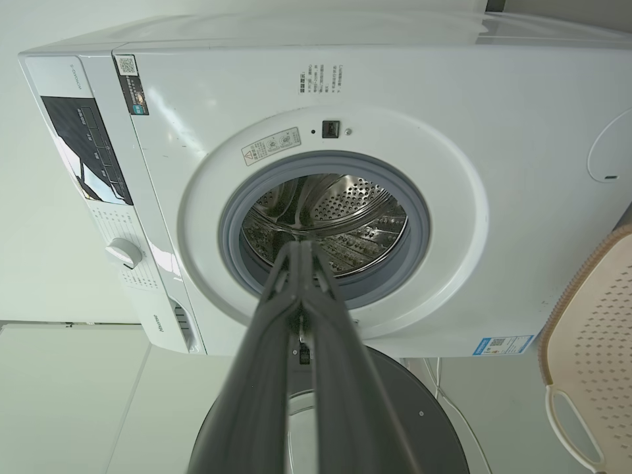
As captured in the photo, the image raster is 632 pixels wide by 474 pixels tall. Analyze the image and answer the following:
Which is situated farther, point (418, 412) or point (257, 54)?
point (418, 412)

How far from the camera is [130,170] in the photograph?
0.425 meters

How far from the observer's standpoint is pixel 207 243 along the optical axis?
52.0cm

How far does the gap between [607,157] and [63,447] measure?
60.30 inches

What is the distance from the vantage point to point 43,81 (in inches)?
14.26

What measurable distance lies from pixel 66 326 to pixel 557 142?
1.762 metres

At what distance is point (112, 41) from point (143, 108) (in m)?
0.093

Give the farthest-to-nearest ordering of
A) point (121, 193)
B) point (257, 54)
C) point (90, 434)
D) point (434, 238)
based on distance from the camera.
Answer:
point (90, 434) > point (434, 238) > point (121, 193) > point (257, 54)

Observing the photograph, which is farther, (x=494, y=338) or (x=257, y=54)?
(x=494, y=338)

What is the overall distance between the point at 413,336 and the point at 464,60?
20.13 inches

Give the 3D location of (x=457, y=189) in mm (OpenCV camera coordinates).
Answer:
(200, -67, 477)

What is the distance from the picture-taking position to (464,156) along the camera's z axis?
42.7 centimetres

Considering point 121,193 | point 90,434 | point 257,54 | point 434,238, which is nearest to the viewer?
point 257,54

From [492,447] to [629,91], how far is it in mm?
947

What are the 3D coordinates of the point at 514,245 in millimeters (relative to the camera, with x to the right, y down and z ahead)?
(312, 13, 531)

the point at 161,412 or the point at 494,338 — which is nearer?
the point at 494,338

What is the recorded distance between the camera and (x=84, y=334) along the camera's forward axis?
4.311ft

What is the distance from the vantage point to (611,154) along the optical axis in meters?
0.439

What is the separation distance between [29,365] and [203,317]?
3.774 ft

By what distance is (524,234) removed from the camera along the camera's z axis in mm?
518

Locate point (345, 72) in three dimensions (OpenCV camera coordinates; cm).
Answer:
(3.1, -17.8, 35.3)

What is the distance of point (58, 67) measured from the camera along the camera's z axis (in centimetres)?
34.7

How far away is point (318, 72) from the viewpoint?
0.350 metres
